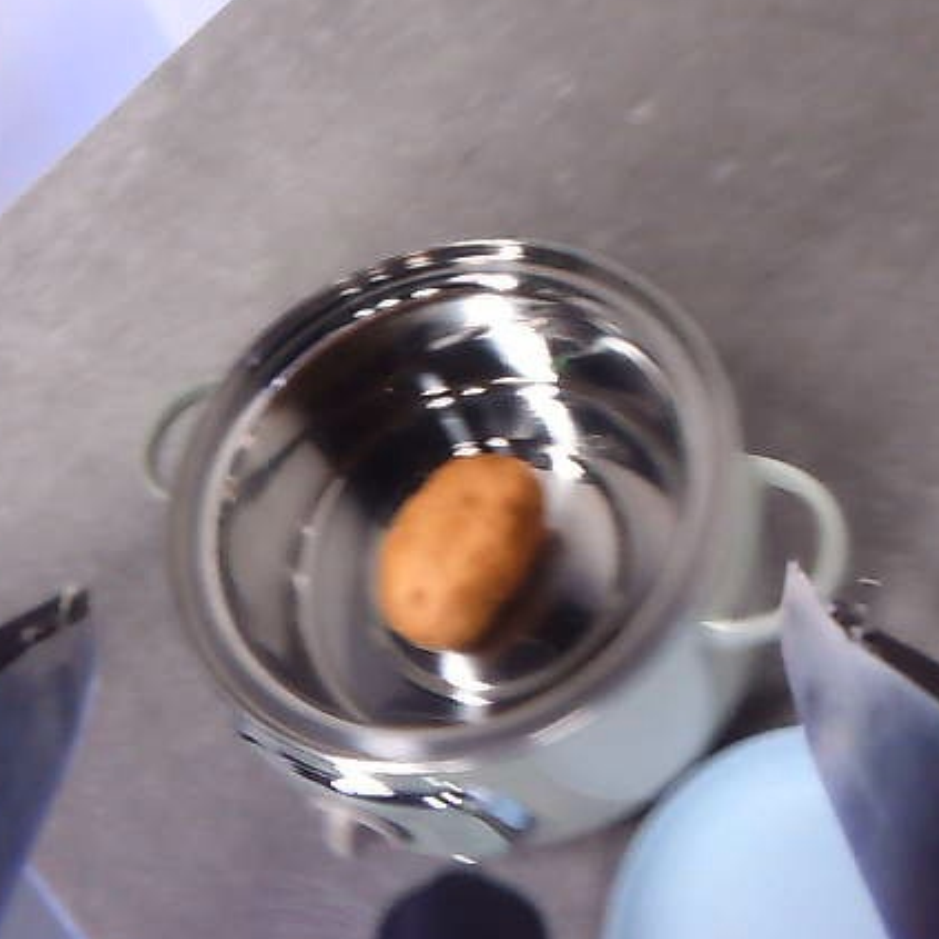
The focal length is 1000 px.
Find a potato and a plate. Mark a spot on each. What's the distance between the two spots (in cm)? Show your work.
Potato: at (462, 547), depth ≈ 41.8 cm
Plate: at (729, 880), depth ≈ 41.2 cm
Difference across the image ≈ 17.4 cm
Depth difference = 41.8 − 41.2 = 0.6 cm
Straight-line distance = √(difference across the image² + depth difference²) = √(17.4² + 0.6²) = 17.4 cm
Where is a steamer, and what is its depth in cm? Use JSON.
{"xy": [196, 538], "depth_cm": 42.0}
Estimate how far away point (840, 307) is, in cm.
54.2
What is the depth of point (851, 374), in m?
0.519
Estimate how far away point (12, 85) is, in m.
1.345
